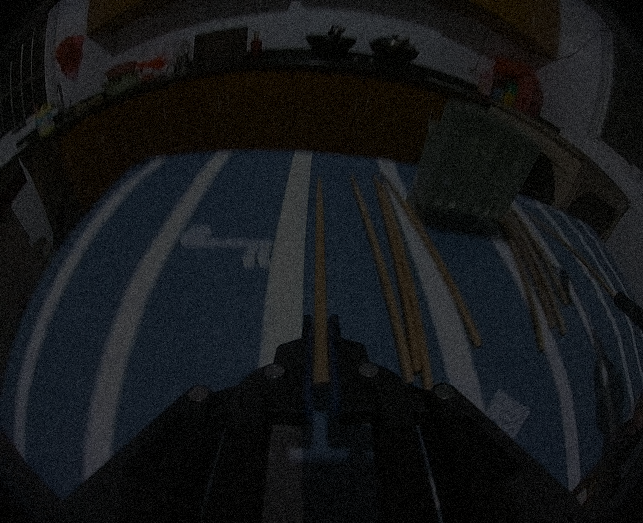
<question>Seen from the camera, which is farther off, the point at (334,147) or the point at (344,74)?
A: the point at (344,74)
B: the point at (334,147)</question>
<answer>B</answer>
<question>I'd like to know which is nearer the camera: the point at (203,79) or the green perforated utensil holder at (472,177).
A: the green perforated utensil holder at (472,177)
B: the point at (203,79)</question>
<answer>A</answer>
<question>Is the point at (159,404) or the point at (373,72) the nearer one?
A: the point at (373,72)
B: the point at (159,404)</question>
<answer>B</answer>
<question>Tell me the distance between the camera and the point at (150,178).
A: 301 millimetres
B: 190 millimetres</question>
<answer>A</answer>
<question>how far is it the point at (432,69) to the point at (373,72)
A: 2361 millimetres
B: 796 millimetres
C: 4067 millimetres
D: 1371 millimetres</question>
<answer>B</answer>
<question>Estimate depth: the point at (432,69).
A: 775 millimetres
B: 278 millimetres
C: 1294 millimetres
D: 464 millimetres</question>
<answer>C</answer>
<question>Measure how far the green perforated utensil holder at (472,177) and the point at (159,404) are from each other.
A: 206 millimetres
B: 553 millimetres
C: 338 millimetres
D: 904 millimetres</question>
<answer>C</answer>
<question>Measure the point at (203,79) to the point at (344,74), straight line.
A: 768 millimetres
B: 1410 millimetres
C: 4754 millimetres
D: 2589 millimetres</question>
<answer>A</answer>
